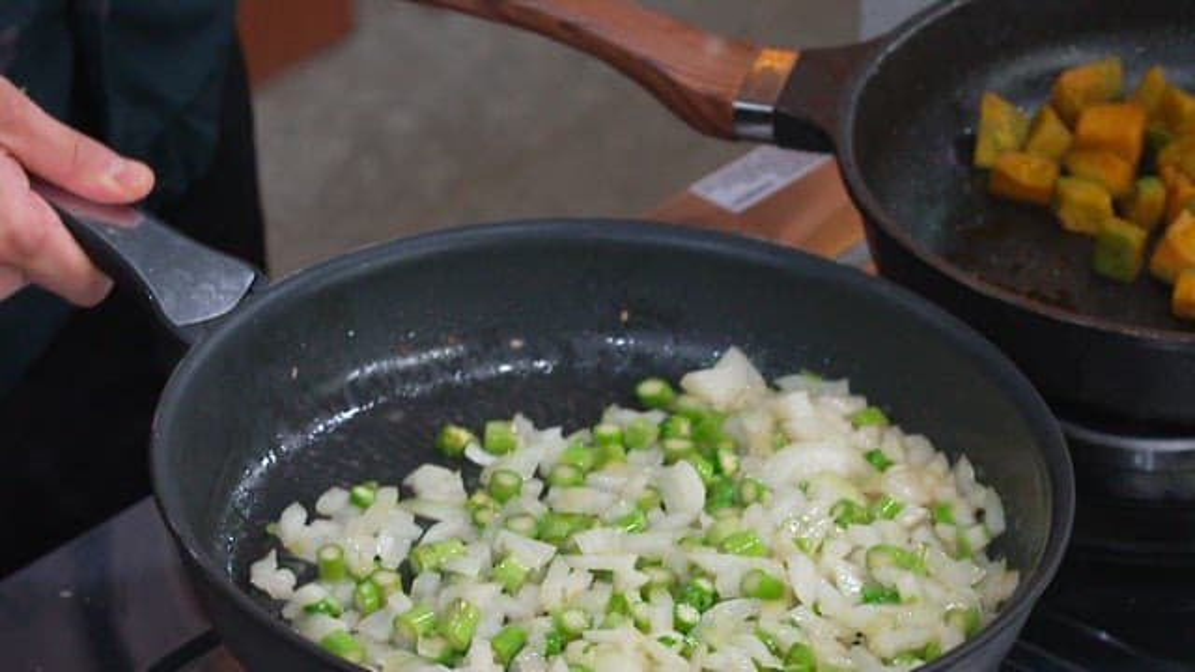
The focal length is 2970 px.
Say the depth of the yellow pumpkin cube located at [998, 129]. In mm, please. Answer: 1002mm.
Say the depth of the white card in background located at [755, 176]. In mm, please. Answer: 1076mm.
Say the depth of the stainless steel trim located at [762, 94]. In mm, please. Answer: 963mm.
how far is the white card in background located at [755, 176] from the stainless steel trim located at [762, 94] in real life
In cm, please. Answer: 11.5cm.
